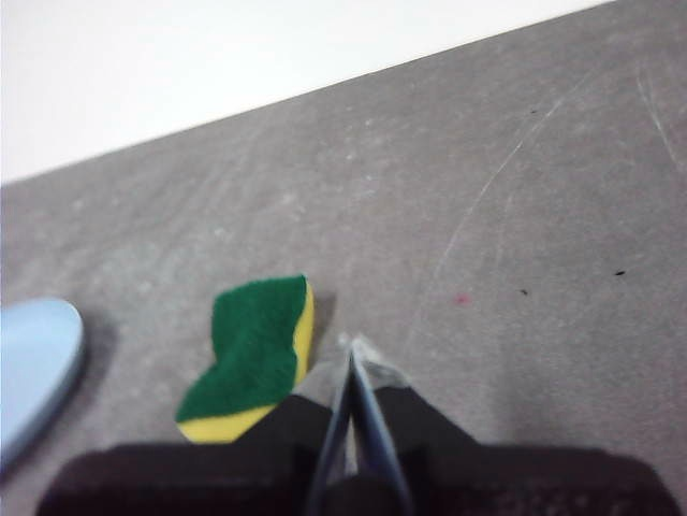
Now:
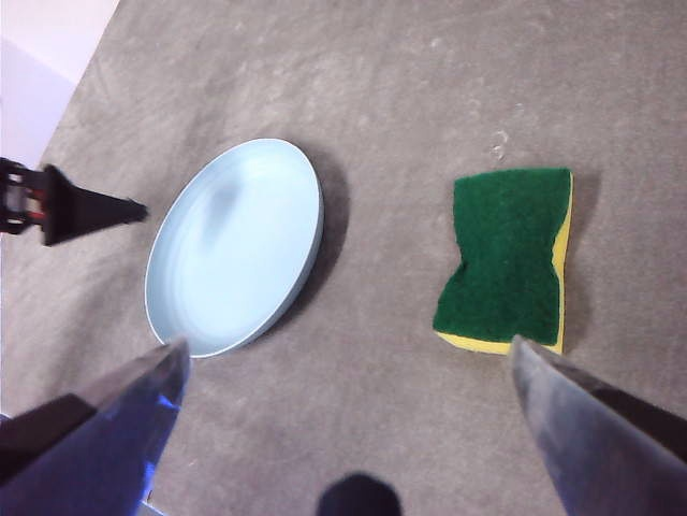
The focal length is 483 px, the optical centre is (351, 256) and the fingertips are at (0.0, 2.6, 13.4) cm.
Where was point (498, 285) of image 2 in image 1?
[242, 360]
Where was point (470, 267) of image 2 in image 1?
[222, 361]
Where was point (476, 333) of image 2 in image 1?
[217, 410]
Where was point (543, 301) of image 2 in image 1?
[281, 368]
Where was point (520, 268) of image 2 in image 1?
[262, 347]
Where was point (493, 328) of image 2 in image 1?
[234, 399]
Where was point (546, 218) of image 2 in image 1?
[287, 309]
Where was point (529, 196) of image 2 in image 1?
[273, 295]
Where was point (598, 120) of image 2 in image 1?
[335, 263]
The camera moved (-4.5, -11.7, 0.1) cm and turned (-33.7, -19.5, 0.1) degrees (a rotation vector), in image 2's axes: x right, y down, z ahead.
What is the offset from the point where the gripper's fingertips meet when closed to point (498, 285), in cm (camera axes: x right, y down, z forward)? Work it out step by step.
In image 1: (242, 360)
Lens distortion: small
With the camera's turn undone = (242, 360) rotated by (33.7, 19.5, -0.1) degrees = (412, 63)
Parallax in y = 63 − 285 = -222 px
Pixels from centre = 63 − 256 = -193 px
Depth = (focal length × move down − pixels from centre × move ahead) ÷ parallax = (483 × (-11.7) − (-193) × 0.1) ÷ (-222) = (-5651.1 − (-19.3)) ÷ (-222) = -5631.8 ÷ (-222) = 25.4 cm
Right of the camera = (x − centre x) × depth ÷ focal length = (498 − 351) × 25.4 ÷ 483 = 7.7 cm
Down from the camera = (y − centre y) × depth ÷ focal length = (285 − 256) × 25.4 ÷ 483 = 1.5 cm
Offset = (right, down, depth) − fingertips = (7.7, 1.5, 25.4) − (0.0, 2.6, 13.4) = (7.7, -1.1, 12.0) cm
Between the fingers? no
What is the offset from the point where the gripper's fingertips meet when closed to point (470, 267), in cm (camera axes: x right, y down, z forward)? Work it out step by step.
In image 1: (222, 361)
Lens distortion: small
With the camera's turn undone = (222, 361) rotated by (33.7, 19.5, -0.1) degrees = (392, 65)
Parallax in y = 65 − 267 = -202 px
Pixels from centre = 65 − 256 = -191 px
Depth = (focal length × move down − pixels from centre × move ahead) ÷ parallax = (483 × (-11.7) − (-191) × 0.1) ÷ (-202) = (-5651.1 − (-19.1)) ÷ (-202) = -5632 ÷ (-202) = 27.9 cm
Right of the camera = (x − centre x) × depth ÷ focal length = (470 − 351) × 27.9 ÷ 483 = 6.9 cm
Down from the camera = (y − centre y) × depth ÷ focal length = (267 − 256) × 27.9 ÷ 483 = 0.6 cm
Offset = (right, down, depth) − fingertips = (6.9, 0.6, 27.9) − (0.0, 2.6, 13.4) = (6.9, -2.0, 14.5) cm
Between the fingers? no
